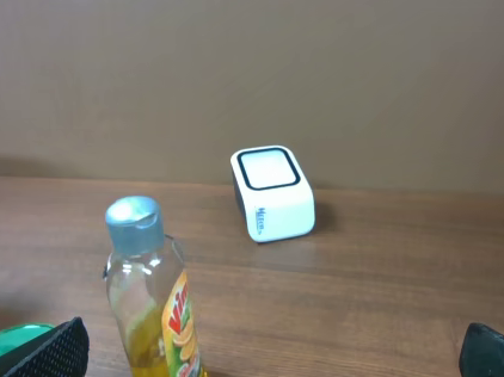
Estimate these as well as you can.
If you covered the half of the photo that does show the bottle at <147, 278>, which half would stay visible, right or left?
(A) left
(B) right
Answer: (B) right
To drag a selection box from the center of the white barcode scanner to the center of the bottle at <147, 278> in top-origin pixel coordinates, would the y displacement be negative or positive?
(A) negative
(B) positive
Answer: (B) positive
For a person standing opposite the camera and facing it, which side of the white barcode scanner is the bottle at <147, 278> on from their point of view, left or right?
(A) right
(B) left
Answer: (A) right
